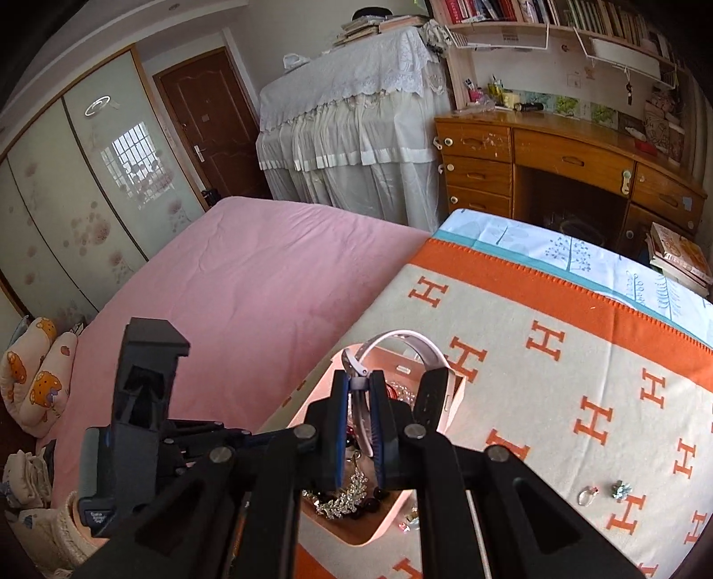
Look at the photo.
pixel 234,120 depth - 230.2 centimeters
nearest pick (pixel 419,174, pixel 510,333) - Pixel 510,333
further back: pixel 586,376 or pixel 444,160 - Pixel 444,160
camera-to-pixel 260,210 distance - 115.2 centimeters
